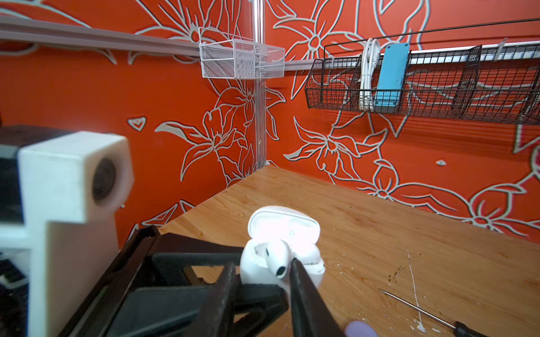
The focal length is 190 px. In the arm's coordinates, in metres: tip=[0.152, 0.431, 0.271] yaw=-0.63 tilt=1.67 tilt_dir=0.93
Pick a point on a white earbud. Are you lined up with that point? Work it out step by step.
White earbud: pixel (276, 252)
Where the gripper would land if it went straight down: (263, 292)
Offset right in the picture ~ 0.008 m
Offset up in the picture ~ 0.008 m
Picture right, in the arm's axes = (cos(yaw), sin(yaw)) = (cos(-0.63), sin(-0.63)) = (0.808, -0.589)
Picture up, in the arm's axes = (-sin(yaw), cos(yaw)) = (0.589, 0.808)
Move = offset right * picture right + offset up * picture up = 0.008 * (0.808, -0.589) + 0.008 * (0.589, 0.808) = (0.011, 0.002) m
Target = tip + move = (0.152, 0.431) + (0.011, 0.002) = (0.163, 0.433) m
Distance to move = sqrt(0.011**2 + 0.002**2) = 0.011 m
Lined up (within 0.02 m)? 0.011 < 0.02, so yes
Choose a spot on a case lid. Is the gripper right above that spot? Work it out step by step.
Case lid: pixel (274, 221)
Where the gripper would land if it went straight down: (263, 292)
Offset right in the picture ~ 0.008 m
Offset up in the picture ~ 0.029 m
Picture right, in the arm's axes = (cos(yaw), sin(yaw)) = (cos(-0.63), sin(-0.63)) = (0.808, -0.589)
Picture up, in the arm's axes = (-sin(yaw), cos(yaw)) = (0.589, 0.808)
Move = offset right * picture right + offset up * picture up = 0.008 * (0.808, -0.589) + 0.029 * (0.589, 0.808) = (0.024, 0.019) m
Target = tip + move = (0.152, 0.431) + (0.024, 0.019) = (0.176, 0.450) m
Distance to move = sqrt(0.024**2 + 0.019**2) = 0.031 m
Lined up (within 0.02 m)? 0.031 >= 0.02, so no
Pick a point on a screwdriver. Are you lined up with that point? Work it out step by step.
Screwdriver: pixel (458, 325)
Where the gripper would land if it went straight down: (263, 292)
Offset right in the picture ~ 0.278 m
Offset up in the picture ~ 0.109 m (as if seen from straight overhead; perspective puts the point's pixel below the landing spot)
Picture right, in the arm's axes = (cos(yaw), sin(yaw)) = (cos(-0.63), sin(-0.63)) = (0.808, -0.589)
Picture up, in the arm's axes = (-sin(yaw), cos(yaw)) = (0.589, 0.808)
Move = offset right * picture right + offset up * picture up = 0.278 * (0.808, -0.589) + 0.109 * (0.589, 0.808) = (0.289, -0.076) m
Target = tip + move = (0.152, 0.431) + (0.289, -0.076) = (0.441, 0.355) m
Distance to move = sqrt(0.289**2 + (-0.076)**2) = 0.299 m
Lined up (within 0.02 m)? 0.299 >= 0.02, so no
